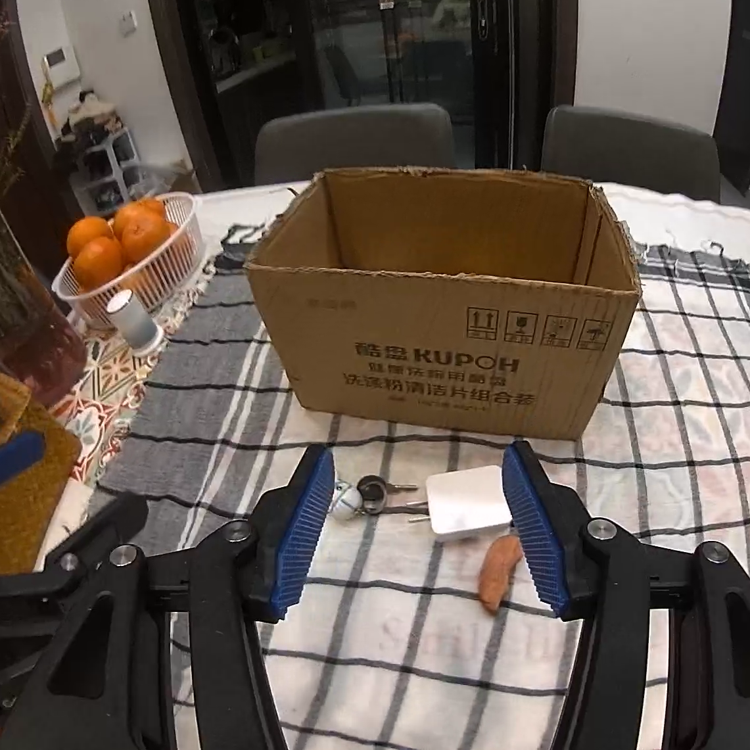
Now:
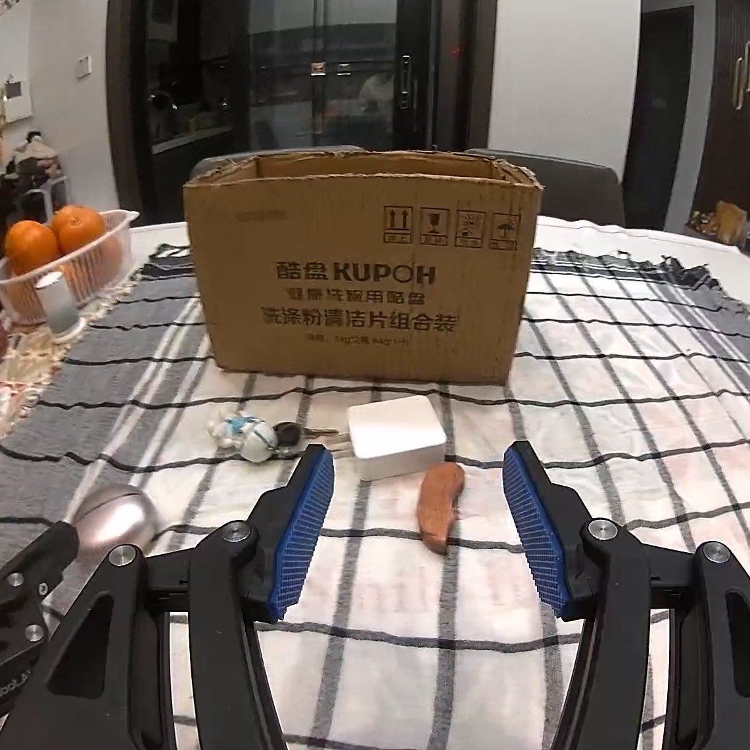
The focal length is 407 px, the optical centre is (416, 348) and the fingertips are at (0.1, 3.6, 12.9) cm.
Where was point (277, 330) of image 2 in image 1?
[358, 389]
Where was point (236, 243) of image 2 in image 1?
[309, 323]
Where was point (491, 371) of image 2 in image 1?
[565, 431]
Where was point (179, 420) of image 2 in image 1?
[270, 465]
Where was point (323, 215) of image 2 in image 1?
[400, 309]
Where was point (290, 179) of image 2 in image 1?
[363, 274]
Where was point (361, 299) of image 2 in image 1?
[442, 377]
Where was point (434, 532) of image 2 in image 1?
[491, 595]
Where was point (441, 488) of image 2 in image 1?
[502, 560]
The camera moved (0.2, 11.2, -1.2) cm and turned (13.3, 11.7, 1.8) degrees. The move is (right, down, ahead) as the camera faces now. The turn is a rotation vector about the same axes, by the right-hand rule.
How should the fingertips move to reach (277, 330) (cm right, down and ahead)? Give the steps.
Same point in image 1: (358, 389)
Lens distortion: small
Without the rotation = (358, 389) rotated by (-13.3, -11.7, -1.8) degrees = (266, 497)
Shift in y = 497 − 330 = 167 px
Pixels from centre = 497 − 348 = 149 px
Depth = (focal length × move down − pixels from centre × move ahead) / shift = (407 × 11.2 − 149 × (-1.2)) / 167 = (4558.4 − (-178.8)) / 167 = 4737.2 / 167 = 28.4 cm
Right of the camera ≈ -10.2 cm
Down from the camera ≈ -1.4 cm
Offset = (right, down, depth) − fingertips = (-10.2, -1.4, 28.4) − (0.1, 3.6, 12.9) = (-10.3, -5.0, 15.5) cm
Is that point where the fingertips would close? no
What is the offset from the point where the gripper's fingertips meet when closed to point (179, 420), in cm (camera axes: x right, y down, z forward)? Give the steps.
Same point in image 1: (270, 465)
Lens distortion: significant, but it mostly cancels in the depth
Without the rotation = (270, 465) rotated by (-13.3, -11.7, -1.8) degrees = (150, 605)
Shift in y = 605 − 420 = 185 px
Pixels from centre = 605 − 348 = 257 px
Depth = (focal length × move down − pixels from centre × move ahead) / shift = (407 × 11.2 − 257 × (-1.2)) / 185 = (4558.4 − (-308.4)) / 185 = 4866.8 / 185 = 26.3 cm
Right of the camera ≈ -17.7 cm
Down from the camera ≈ 5.3 cm
Offset = (right, down, depth) − fingertips = (-17.7, 5.3, 26.3) − (0.1, 3.6, 12.9) = (-17.8, 1.7, 13.4) cm
Is that point where the fingertips would close? no
